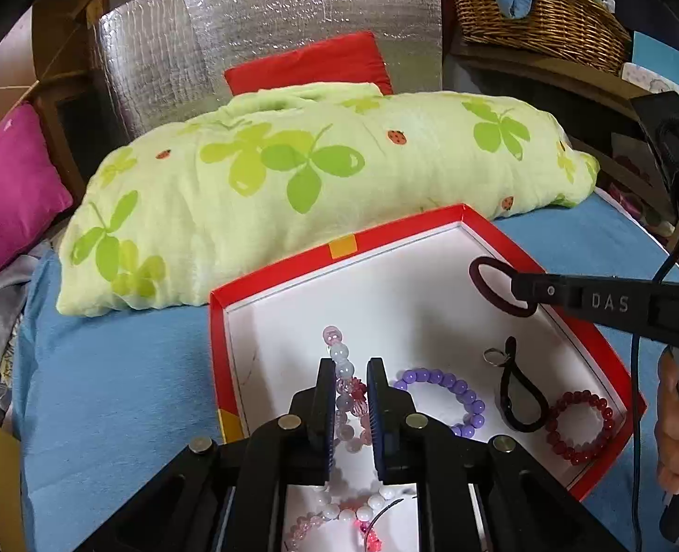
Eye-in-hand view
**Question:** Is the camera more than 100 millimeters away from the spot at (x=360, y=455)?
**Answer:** yes

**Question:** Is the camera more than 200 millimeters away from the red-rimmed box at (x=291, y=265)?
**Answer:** yes

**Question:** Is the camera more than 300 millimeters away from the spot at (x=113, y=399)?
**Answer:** no

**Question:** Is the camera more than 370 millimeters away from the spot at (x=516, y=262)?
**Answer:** no

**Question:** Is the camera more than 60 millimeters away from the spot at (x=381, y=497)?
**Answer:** yes

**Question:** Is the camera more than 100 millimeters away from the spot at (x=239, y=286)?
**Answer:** yes

